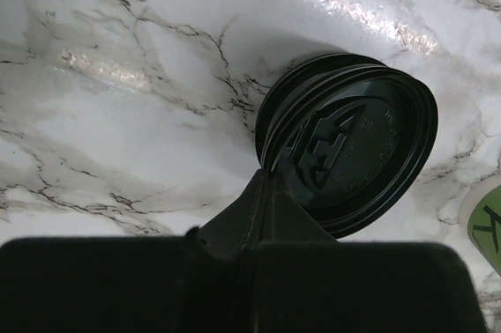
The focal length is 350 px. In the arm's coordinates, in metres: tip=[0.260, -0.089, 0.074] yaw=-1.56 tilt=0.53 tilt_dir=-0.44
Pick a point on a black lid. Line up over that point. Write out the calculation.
Black lid: at (353, 148)
Where the gripper would land: (256, 147)
Gap right in the picture: about 0.049 m
Gap up in the picture: about -0.002 m
Picture right, in the arm's axes = (cos(yaw), sin(yaw)) = (cos(-1.56), sin(-1.56)) = (0.011, -1.000)
Picture up, in the arm's axes = (-sin(yaw), cos(yaw)) = (1.000, 0.011)
Move = gap right * picture right + gap up * picture up = 0.049 * (0.011, -1.000) + (-0.002) * (1.000, 0.011) = (-0.001, -0.049) m
New position = tip + move = (0.260, -0.089) + (-0.001, -0.049) = (0.259, -0.138) m
Length of the move = sqrt((-0.001)^2 + (-0.049)^2) = 0.049 m
Lined up already (within 0.02 m)? 0.049 >= 0.02, so no
